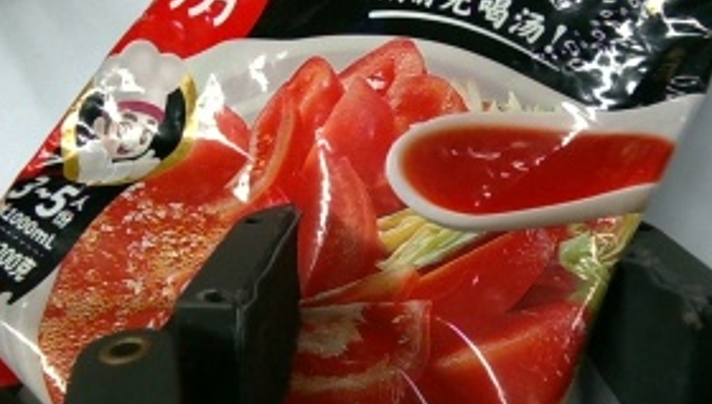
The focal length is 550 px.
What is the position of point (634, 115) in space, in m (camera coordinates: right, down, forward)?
(0.049, -0.015, 0.095)

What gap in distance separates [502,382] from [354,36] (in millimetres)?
80

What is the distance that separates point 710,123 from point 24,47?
25.9cm

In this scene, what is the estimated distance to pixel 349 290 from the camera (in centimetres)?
8.6

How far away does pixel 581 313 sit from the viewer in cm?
7.5

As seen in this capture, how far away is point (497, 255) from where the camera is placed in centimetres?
8.2

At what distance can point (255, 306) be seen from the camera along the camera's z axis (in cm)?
7.0

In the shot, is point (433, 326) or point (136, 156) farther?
point (136, 156)

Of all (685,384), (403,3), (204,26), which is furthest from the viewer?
(204,26)

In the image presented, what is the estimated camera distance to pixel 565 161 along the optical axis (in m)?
0.10

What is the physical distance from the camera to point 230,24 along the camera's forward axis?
0.14m

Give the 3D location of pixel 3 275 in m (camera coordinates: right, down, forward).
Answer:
(-0.082, 0.017, 0.133)

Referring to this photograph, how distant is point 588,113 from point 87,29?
0.679ft

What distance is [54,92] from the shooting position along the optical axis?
217mm

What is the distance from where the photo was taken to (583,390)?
0.09 m

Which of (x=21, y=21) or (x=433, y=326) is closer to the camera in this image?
(x=433, y=326)

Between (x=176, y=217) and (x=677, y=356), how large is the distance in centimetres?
10.0

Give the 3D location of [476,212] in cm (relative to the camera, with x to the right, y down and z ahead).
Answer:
(2.2, 0.2, 9.9)

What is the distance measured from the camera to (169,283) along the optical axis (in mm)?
100

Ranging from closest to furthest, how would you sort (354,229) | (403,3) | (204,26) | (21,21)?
(354,229), (403,3), (204,26), (21,21)

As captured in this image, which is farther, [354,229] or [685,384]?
[354,229]

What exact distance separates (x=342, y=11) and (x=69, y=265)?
85 millimetres
